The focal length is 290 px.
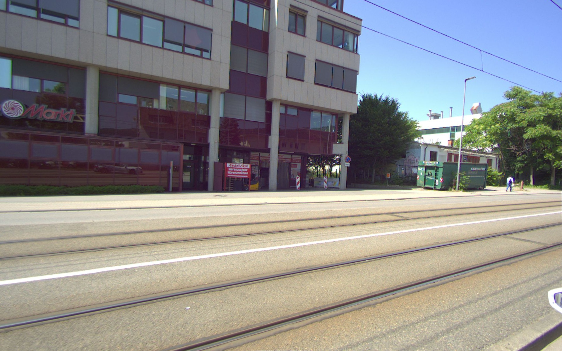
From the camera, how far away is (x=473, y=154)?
37.1 m

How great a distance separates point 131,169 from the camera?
1732cm

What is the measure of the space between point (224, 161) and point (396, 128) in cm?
1766

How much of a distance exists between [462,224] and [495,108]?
132 feet

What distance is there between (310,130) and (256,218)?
19.5 m

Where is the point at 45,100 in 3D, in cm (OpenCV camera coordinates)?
(-1371, -427, 1664)

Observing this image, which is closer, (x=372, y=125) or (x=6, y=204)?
(x=6, y=204)

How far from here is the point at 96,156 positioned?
1632cm

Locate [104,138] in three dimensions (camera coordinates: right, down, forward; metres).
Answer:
(-10.23, -2.13, 16.46)

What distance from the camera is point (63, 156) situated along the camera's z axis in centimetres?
1556

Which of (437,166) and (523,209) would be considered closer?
(523,209)

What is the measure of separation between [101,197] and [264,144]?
13873 millimetres

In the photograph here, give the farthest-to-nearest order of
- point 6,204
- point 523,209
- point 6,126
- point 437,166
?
1. point 437,166
2. point 6,126
3. point 523,209
4. point 6,204

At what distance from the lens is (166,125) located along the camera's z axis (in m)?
19.9

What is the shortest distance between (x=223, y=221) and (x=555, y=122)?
4907 cm

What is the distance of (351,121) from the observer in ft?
101

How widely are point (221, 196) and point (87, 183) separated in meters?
8.42

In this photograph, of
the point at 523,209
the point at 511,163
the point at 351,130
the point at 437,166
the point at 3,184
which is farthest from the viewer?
the point at 511,163

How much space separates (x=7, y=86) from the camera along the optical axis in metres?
15.8

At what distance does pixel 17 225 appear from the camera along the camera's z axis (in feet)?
19.1

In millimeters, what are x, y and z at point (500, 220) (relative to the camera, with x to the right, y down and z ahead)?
(6163, 1179, 8163)

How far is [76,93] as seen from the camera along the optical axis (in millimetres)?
17265

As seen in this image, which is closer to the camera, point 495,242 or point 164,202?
point 495,242
